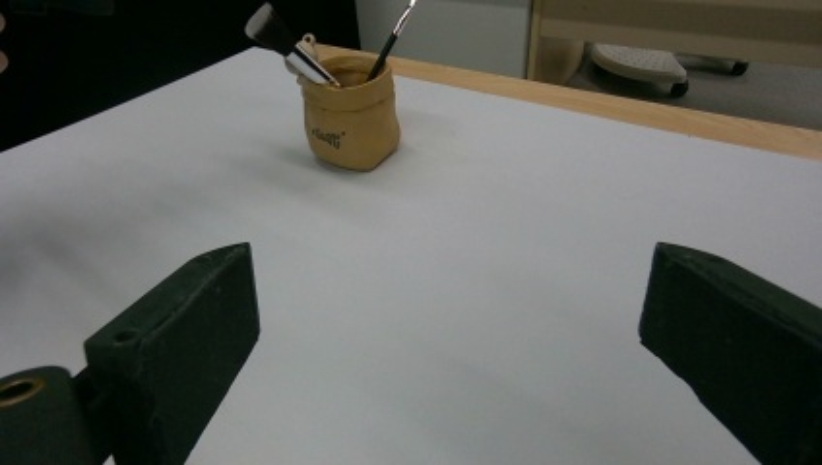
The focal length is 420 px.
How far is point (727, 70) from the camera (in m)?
1.81
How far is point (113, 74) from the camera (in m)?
0.92
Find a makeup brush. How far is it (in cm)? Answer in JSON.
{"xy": [266, 31], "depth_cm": 29.8}
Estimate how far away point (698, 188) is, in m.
0.31
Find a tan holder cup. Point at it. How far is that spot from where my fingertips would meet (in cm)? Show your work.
Where the fingertips would meet: at (443, 256), depth: about 11.2 cm
Tan holder cup: at (351, 124), depth: about 34.1 cm
Ahead = object depth - fingertip depth = 34.1 - 11.2 = 22.9 cm
Right of the fingertips: about -5.6 cm
Down from the fingertips: about -9.3 cm
Total distance = sqrt(ahead^2 + right^2 + down^2) = sqrt(22.9^2 + (-5.6)^2 + (-9.3)^2) = 25.3 cm
